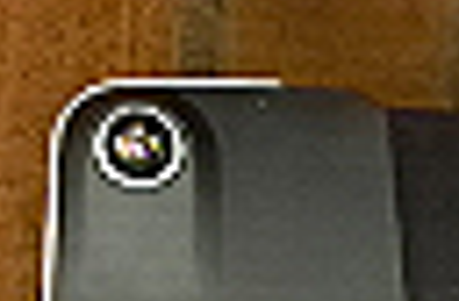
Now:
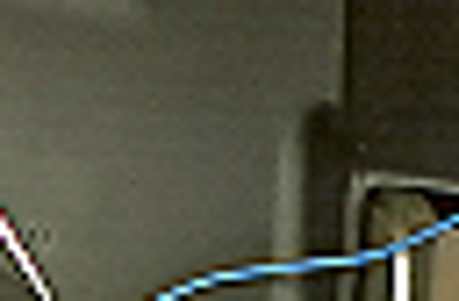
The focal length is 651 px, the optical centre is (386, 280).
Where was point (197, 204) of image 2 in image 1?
out of view
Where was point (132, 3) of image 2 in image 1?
[196, 277]
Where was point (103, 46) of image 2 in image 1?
out of view
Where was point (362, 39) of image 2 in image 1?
[422, 254]
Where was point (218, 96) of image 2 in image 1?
out of view
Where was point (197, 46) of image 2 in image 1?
out of view
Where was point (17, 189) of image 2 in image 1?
out of view
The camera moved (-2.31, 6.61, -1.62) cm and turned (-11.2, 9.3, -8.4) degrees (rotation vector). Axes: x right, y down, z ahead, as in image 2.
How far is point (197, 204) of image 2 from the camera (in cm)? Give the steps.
In image 1: out of view, so can't triangulate
Estimated depth ~ 40.2 cm
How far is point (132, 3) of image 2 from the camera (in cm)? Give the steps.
In image 1: (196, 277)
Lens distortion: small
Corrected for the turn = (196, 277) rotated by (11.2, -9.3, 8.4) degrees = (81, 105)
Parallax in y = 105 - 3 = 102 px
Pixels from centre = 105 - 280 = -175 px
Depth = (focal length * move down - pixels from centre * move ahead) / parallax = (651 * 6.61 - (-175) * (-1.62)) / 102 = (4303.11 - 283.5) / 102 = 4019.61 / 102 = 39.4 cm
